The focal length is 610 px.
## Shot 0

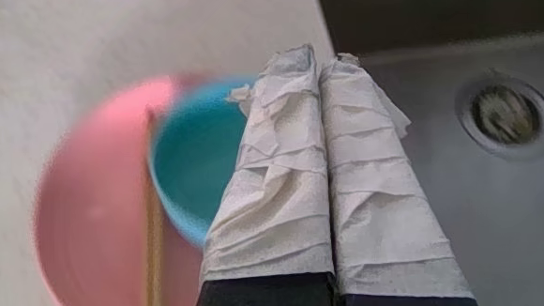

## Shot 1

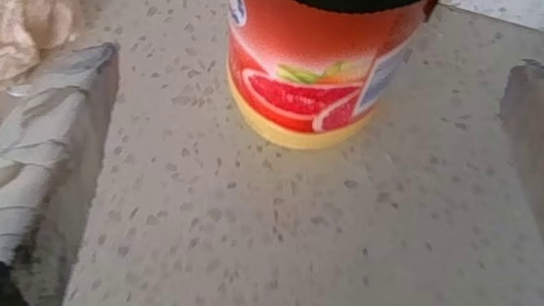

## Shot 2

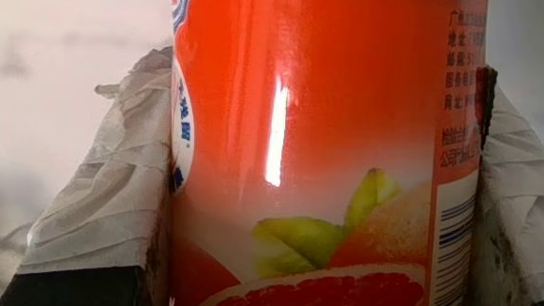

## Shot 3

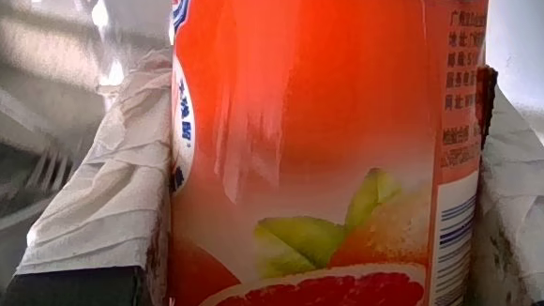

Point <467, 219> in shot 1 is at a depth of 21.1 cm.
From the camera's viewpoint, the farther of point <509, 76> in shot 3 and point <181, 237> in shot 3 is point <509, 76> in shot 3.
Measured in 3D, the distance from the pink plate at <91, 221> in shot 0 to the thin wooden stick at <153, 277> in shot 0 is 6.0 cm.
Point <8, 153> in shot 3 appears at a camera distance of 31.1 cm.
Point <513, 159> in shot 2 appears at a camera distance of 10.9 cm.
